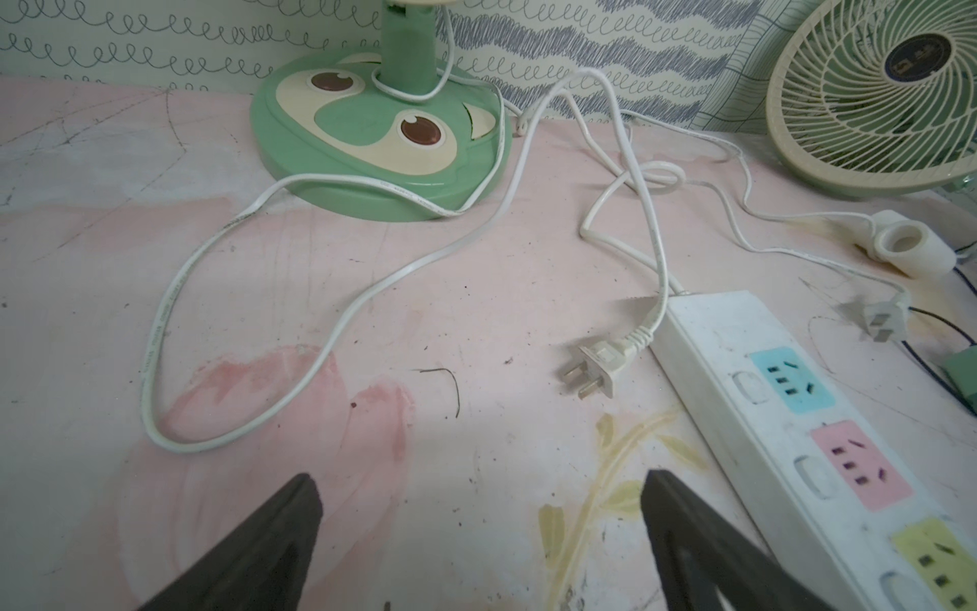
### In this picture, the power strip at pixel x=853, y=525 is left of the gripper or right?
right

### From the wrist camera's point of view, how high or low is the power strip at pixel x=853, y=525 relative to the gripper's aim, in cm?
down 6

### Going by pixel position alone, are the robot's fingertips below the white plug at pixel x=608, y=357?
yes

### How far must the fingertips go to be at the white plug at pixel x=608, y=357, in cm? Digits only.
12

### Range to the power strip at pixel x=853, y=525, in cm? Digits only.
15

